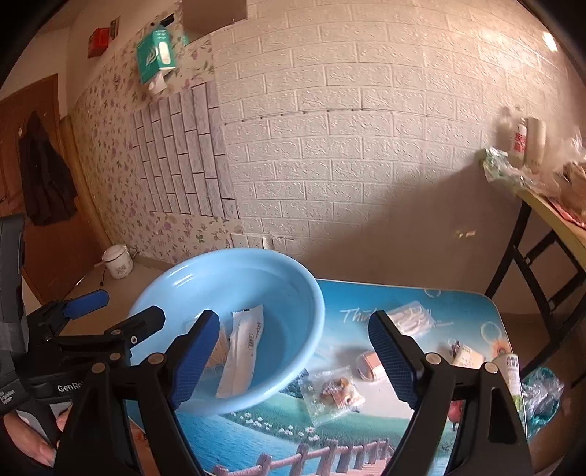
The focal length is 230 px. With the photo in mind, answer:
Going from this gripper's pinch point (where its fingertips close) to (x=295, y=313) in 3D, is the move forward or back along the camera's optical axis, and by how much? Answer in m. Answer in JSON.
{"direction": "forward", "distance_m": 0.164}

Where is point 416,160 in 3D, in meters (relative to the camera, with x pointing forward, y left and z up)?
(0.573, -0.379, 0.280)

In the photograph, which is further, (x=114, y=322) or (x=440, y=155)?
(x=114, y=322)

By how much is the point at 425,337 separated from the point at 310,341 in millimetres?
205

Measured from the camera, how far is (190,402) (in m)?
0.146

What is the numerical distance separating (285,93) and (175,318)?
68.4 cm

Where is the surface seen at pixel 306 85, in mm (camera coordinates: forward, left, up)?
(550, -40, 507)

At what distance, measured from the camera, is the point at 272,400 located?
0.754 ft

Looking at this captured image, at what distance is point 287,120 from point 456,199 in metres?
0.613

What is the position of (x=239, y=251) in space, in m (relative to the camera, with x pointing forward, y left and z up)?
(0.344, 0.084, 0.000)

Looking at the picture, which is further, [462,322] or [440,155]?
[440,155]

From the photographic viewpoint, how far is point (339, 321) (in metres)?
0.329

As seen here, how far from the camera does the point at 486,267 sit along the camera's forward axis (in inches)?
25.72

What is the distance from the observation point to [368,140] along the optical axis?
0.597m

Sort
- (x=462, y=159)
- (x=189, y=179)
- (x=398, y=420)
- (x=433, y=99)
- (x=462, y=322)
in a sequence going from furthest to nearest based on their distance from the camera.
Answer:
(x=189, y=179) → (x=462, y=159) → (x=433, y=99) → (x=462, y=322) → (x=398, y=420)

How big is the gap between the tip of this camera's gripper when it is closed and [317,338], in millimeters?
89

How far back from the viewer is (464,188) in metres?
0.553

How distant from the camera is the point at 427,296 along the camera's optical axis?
34.6 cm

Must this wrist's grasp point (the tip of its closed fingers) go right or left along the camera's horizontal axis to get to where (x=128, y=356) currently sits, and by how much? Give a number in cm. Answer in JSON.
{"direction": "left", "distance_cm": 9.0}

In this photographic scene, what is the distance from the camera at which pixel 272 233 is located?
92.1 centimetres

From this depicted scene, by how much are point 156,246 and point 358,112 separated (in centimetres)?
141.4

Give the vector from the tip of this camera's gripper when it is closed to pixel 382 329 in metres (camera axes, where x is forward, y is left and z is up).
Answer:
(-0.035, -0.040, 0.000)

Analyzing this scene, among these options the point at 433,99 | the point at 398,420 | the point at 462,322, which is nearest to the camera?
the point at 398,420

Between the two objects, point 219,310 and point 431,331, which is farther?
point 219,310

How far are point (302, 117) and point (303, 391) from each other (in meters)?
0.708

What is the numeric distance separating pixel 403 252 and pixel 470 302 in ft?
1.547

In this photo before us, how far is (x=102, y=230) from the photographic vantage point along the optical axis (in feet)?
4.995
